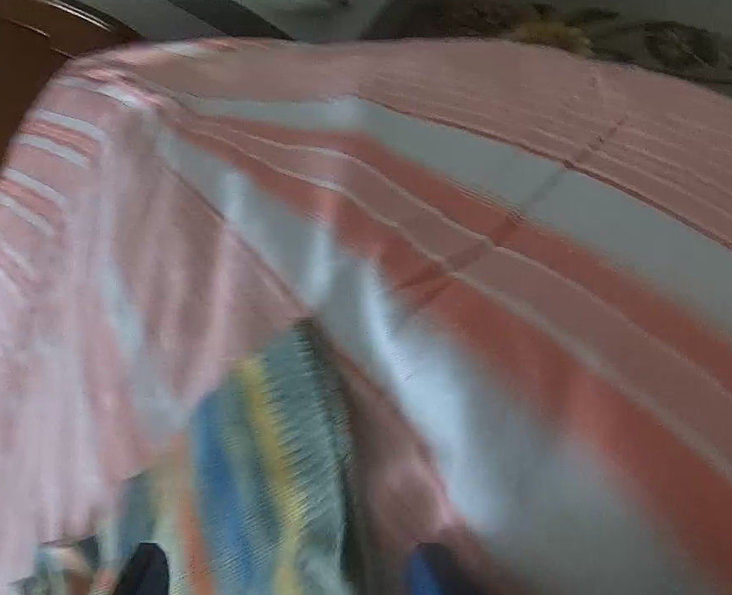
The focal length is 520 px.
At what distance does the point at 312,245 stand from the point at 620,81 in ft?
0.475

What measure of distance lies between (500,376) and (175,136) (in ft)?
1.644

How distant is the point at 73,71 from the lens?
1.179 m

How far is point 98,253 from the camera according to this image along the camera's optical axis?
0.489 m

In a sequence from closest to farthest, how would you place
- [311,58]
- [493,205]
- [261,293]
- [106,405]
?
[493,205], [261,293], [106,405], [311,58]

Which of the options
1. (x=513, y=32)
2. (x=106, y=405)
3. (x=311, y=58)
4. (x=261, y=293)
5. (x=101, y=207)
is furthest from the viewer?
(x=513, y=32)

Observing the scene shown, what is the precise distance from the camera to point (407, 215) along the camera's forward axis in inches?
7.30

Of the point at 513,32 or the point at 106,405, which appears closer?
the point at 106,405

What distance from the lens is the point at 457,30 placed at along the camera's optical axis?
1215mm

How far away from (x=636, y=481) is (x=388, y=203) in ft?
0.452

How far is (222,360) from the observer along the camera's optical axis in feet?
0.705

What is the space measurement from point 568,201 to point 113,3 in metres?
1.831

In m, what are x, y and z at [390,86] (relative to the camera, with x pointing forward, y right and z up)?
(0.275, 0.017, 0.120)

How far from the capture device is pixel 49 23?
1.251m

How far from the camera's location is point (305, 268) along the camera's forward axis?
203 millimetres

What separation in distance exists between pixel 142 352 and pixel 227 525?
0.152m

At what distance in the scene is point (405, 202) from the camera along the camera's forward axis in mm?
191

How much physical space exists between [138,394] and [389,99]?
0.214m

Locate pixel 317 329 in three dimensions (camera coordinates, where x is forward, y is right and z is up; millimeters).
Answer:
(179, -17, -11)

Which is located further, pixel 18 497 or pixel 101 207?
pixel 101 207

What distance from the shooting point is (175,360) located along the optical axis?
0.249 m

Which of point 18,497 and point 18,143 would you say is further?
point 18,143

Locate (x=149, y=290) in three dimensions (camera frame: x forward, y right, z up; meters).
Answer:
(0.309, -0.136, 0.008)
